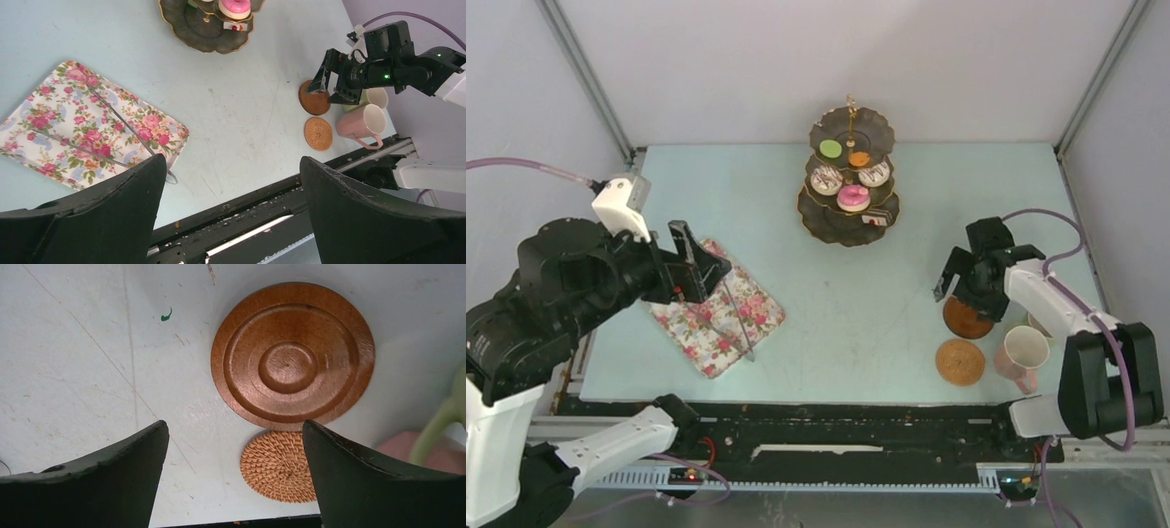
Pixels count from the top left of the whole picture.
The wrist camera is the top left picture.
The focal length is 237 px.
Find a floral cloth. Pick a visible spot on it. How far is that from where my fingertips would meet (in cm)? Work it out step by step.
Where the fingertips would meet: at (230, 161), depth ≈ 14.9 cm
Floral cloth: at (82, 126), depth ≈ 46.9 cm
Ahead = object depth − fingertip depth = 46.9 − 14.9 = 32.0 cm
Right of the fingertips ≈ -30.2 cm
Down from the fingertips ≈ -3.1 cm
Straight-line distance = √(ahead² + right² + down²) = √(32.0² + (-30.2)² + (-3.1)²) = 44.1 cm
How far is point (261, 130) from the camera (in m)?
0.61
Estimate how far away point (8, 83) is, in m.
0.45
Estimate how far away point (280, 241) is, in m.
0.56
